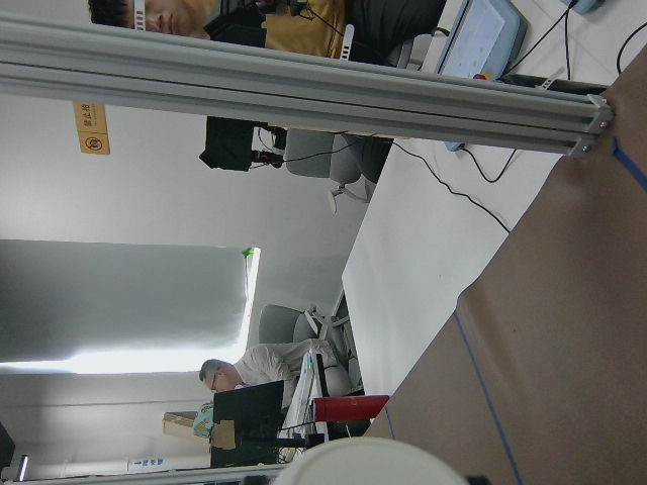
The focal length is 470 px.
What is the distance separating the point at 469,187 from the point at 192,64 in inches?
28.36

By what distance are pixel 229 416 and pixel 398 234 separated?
128.8 centimetres

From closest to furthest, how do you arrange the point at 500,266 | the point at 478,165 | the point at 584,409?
1. the point at 584,409
2. the point at 500,266
3. the point at 478,165

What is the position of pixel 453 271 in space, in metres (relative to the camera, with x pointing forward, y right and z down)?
(1.039, 0.286, 0.067)

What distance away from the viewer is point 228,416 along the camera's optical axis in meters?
2.104

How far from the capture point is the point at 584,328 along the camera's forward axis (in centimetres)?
54.8

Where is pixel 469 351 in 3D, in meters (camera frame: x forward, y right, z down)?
(0.781, 0.242, 0.184)

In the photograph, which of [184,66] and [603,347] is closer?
[184,66]

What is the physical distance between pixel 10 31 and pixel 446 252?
35.45 inches

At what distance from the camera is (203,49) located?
1.337ft

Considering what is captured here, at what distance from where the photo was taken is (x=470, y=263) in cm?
97.3

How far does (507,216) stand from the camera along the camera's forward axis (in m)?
0.859

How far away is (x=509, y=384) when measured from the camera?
2.228 feet

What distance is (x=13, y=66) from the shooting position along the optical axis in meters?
0.384

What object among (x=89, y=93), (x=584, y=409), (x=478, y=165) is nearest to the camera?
(x=89, y=93)

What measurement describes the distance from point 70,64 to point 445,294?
2.886ft

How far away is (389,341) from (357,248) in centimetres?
41.5

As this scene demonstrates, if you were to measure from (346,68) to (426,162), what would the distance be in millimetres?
782

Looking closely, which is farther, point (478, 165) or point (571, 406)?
point (478, 165)

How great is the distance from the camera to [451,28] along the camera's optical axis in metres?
1.016

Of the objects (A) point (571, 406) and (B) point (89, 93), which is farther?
(A) point (571, 406)

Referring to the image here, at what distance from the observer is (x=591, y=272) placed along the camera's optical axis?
54.1cm

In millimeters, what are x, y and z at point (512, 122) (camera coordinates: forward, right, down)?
(499, 200, -126)
